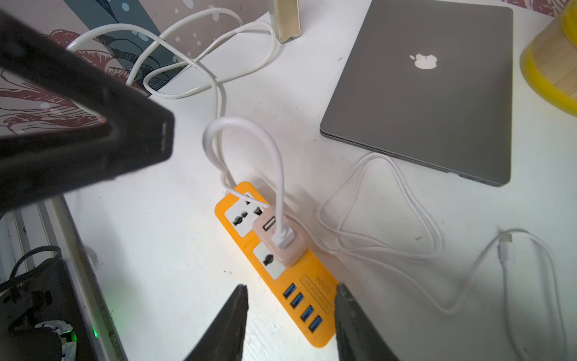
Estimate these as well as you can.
What move in the plane normal to the approach direction makes the tool tip face the silver laptop head-on? Use a full sentence.
The planar move that aligns the end effector with the silver laptop is 0.170 m right and 0.050 m up.
What's the forward offset of the silver laptop from the fingertips along the tool axis? Use a full sentence.
The along-axis distance from the fingertips to the silver laptop works out to 0.216 m.
Test item: indicate whether the orange power strip is located left or right of the gripper. Use a full sentence.
To line up with the orange power strip, the gripper must shift right.
How far should I advance the hand so its fingertips are level with the orange power strip? Use a full sentence.
For the fingertips to be even with the orange power strip, the arm must advance 0.059 m.
